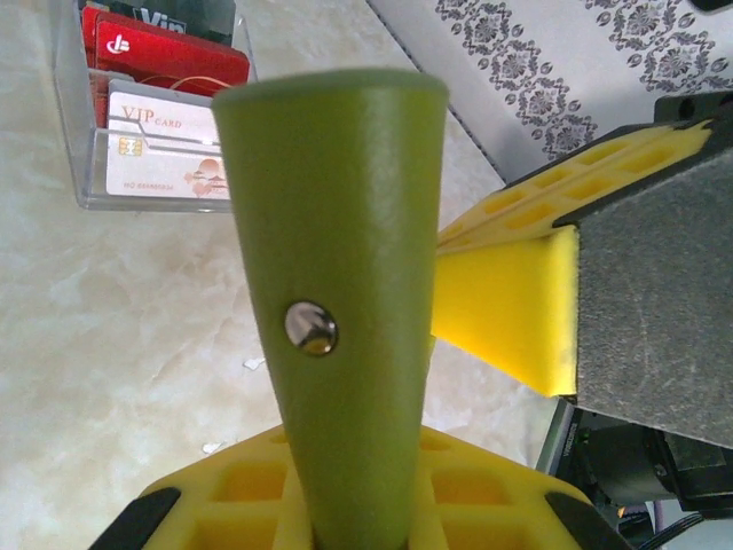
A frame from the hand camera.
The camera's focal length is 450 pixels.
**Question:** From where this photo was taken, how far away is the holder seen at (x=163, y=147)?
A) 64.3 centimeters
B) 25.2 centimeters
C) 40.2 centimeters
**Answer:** B

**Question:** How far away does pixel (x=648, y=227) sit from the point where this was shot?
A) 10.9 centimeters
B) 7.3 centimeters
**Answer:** B

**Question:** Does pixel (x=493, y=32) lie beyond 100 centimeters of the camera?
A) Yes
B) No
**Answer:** B

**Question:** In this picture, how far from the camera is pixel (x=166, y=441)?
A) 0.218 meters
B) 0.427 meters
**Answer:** A

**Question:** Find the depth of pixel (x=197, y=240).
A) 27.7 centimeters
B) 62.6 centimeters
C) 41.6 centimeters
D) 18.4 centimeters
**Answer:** A

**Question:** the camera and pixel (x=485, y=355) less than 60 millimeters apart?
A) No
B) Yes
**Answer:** A

